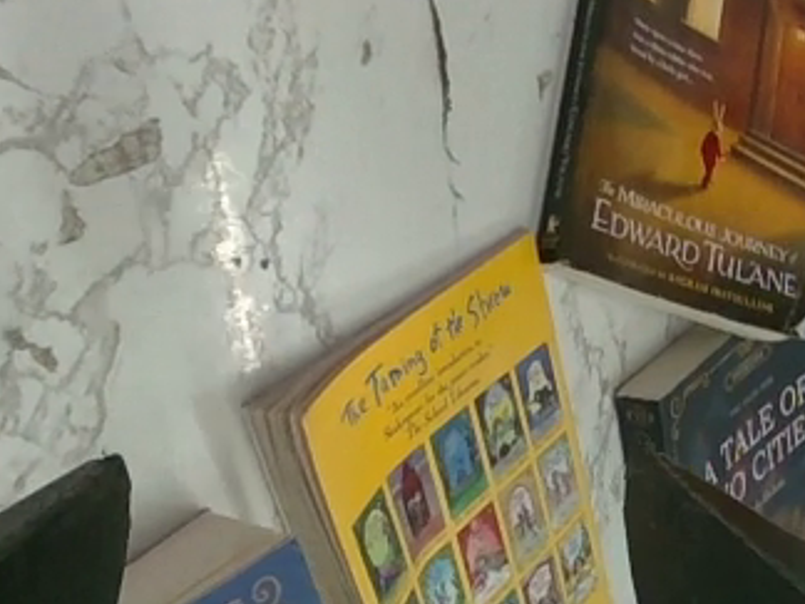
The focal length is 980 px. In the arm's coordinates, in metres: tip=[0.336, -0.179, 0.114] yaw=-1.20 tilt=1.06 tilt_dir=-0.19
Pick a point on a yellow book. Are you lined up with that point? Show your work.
Yellow book: pixel (423, 456)
Going straight down, the gripper lands at: (67, 420)
Gap right in the picture ≈ 0.112 m
Gap up in the picture ≈ -0.020 m
Picture right, in the arm's axes = (cos(yaw), sin(yaw)) = (cos(-1.20), sin(-1.20)) = (0.362, -0.932)
Picture up, in the arm's axes = (-sin(yaw), cos(yaw)) = (0.932, 0.362)
Move = gap right × picture right + gap up × picture up = 0.112 × (0.362, -0.932) + (-0.020) × (0.932, 0.362) = (0.022, -0.112) m
Target = tip + move = (0.336, -0.179) + (0.022, -0.112) = (0.358, -0.291) m
Distance to move = √(0.022² + (-0.112)²) = 0.114 m
Lined up (within 0.02 m)? 0.114 ≥ 0.02, so no
